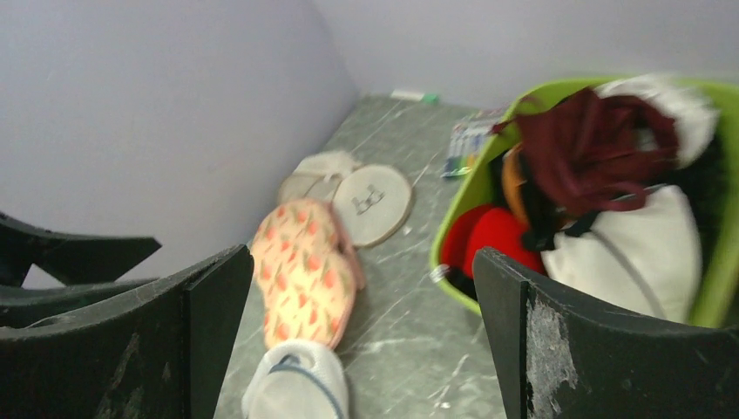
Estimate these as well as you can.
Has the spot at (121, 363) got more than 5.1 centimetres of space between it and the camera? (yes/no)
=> Yes
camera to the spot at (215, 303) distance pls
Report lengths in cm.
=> 11.6 centimetres
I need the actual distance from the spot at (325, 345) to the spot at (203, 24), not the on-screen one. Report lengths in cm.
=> 56.0 centimetres
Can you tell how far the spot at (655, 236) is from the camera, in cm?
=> 35.8 centimetres
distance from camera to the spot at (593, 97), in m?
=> 0.420 metres
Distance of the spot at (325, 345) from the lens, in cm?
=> 50.7 centimetres
